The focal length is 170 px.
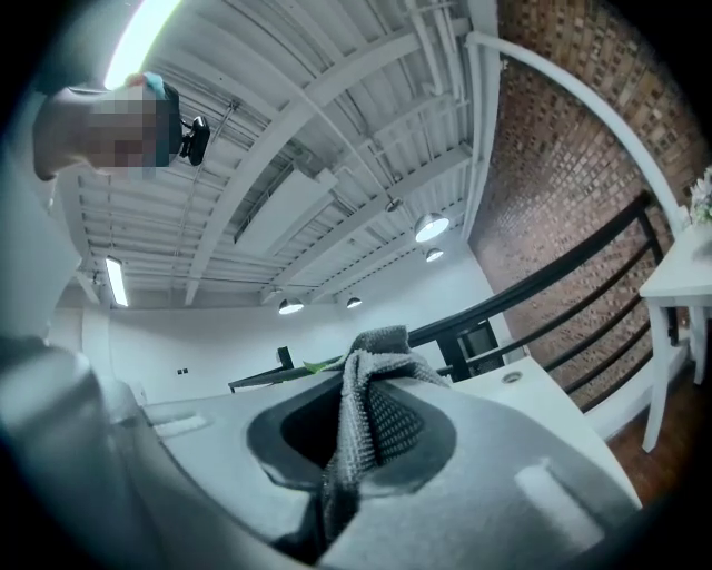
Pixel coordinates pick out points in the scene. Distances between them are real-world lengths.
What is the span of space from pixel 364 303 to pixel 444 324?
18.020ft

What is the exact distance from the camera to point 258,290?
4029 mm

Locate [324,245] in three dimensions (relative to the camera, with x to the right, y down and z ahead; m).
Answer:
(-0.661, -0.783, 3.160)

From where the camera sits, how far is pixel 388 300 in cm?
580.3

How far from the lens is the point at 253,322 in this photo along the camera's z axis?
3710mm

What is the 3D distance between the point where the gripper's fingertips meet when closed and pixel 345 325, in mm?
6527

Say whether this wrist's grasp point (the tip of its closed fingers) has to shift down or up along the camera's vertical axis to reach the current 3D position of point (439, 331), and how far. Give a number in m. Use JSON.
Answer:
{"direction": "down", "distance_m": 0.154}

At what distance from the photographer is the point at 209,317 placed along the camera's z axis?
2897mm

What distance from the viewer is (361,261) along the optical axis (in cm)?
485.2

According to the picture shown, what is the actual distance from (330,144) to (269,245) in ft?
5.253

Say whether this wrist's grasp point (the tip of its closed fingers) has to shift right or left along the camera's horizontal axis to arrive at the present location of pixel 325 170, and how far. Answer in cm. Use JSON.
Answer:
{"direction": "left", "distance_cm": 34.1}

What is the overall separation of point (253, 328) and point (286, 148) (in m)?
3.837

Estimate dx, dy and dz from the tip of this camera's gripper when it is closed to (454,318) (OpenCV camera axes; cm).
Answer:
(43.6, 9.5, 57.7)

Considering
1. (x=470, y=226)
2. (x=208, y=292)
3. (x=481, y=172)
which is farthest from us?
(x=470, y=226)

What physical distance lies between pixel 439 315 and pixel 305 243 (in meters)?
4.534

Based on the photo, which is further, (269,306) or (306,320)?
(306,320)

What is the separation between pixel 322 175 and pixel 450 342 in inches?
73.74

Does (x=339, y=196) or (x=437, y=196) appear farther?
(x=437, y=196)

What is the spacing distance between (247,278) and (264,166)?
2815mm

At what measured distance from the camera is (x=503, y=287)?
3.434 m

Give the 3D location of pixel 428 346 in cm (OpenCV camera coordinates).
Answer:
(243.7, 210.9, 537.2)

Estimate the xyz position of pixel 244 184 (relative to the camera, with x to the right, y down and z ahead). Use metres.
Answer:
(-1.126, -1.003, 1.315)

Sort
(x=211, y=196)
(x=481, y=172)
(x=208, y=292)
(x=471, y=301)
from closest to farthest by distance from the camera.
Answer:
(x=211, y=196) < (x=481, y=172) < (x=208, y=292) < (x=471, y=301)

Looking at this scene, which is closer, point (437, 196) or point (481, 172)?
point (481, 172)

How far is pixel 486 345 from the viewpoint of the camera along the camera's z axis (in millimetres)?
4377

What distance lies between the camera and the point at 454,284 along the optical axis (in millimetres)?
4901

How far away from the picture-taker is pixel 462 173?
8.657 feet
